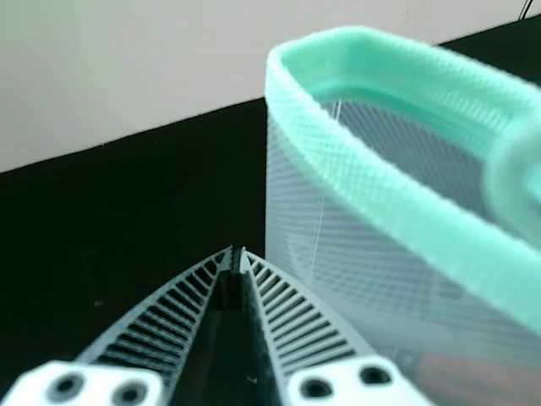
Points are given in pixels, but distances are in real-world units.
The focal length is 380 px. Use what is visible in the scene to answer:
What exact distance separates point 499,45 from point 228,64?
0.348 meters

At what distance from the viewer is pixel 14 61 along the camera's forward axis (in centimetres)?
32.1

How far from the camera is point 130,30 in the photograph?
346mm

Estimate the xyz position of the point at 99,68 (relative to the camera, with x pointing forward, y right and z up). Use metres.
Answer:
(0.356, -0.157, 0.129)

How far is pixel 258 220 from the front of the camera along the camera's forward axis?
13.58 inches

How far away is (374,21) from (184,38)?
0.750 ft

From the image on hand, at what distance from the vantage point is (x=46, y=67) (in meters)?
0.335

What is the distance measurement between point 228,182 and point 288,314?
29.3cm

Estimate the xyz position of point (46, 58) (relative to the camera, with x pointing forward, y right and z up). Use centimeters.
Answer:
(33.1, -19.2, 12.9)

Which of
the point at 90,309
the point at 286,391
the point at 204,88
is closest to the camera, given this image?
the point at 286,391

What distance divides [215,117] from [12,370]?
30.8 centimetres

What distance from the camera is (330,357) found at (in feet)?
0.285

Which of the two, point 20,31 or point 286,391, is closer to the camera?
point 286,391

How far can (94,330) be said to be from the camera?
0.288 metres

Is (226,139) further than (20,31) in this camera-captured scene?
Yes

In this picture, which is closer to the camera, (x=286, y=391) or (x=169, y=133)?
(x=286, y=391)

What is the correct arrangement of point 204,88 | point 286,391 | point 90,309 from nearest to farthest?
point 286,391 < point 90,309 < point 204,88

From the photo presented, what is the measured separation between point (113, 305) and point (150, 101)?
21.1cm

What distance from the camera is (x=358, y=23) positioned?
0.446 meters

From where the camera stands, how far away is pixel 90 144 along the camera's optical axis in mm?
400

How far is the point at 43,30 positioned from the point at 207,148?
17.8 cm

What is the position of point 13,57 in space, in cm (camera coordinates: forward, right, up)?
(31.9, -21.4, 12.6)

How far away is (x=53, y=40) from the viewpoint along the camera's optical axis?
324mm
